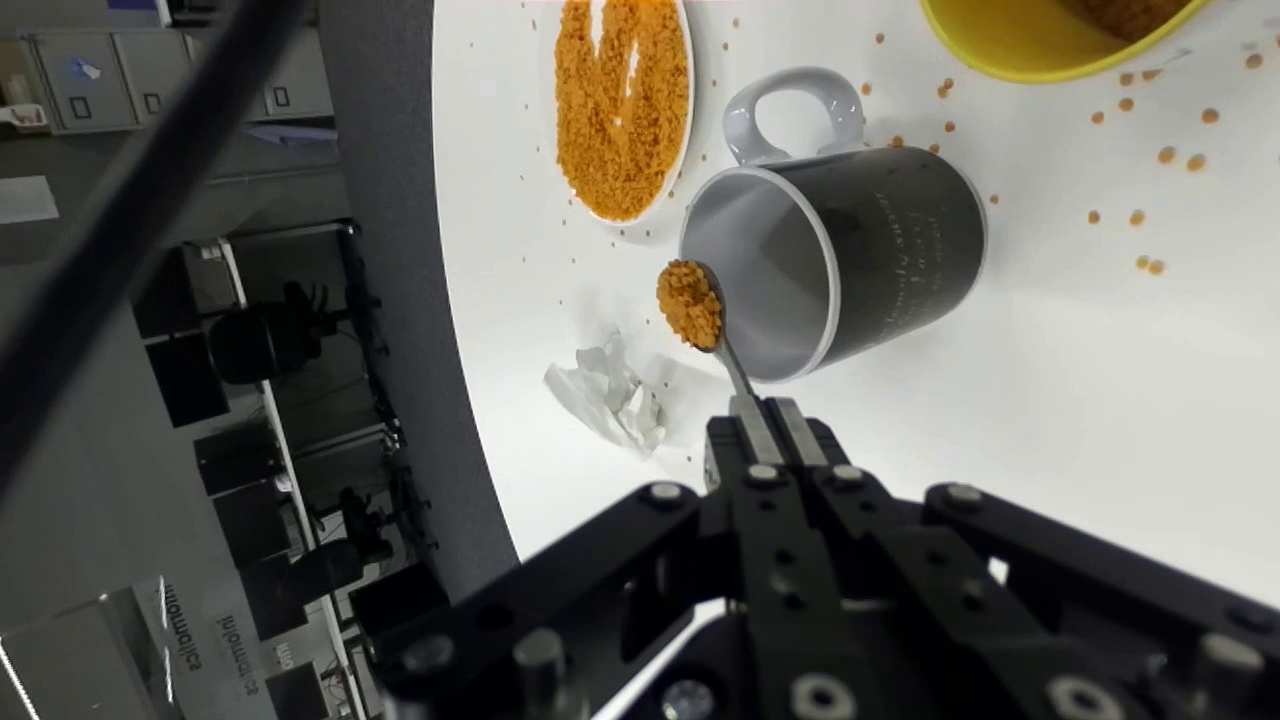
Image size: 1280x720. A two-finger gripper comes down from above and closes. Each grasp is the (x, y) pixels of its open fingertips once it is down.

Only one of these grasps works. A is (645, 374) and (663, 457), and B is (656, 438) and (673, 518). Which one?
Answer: A

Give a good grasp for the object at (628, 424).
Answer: [[625, 456], [629, 372]]

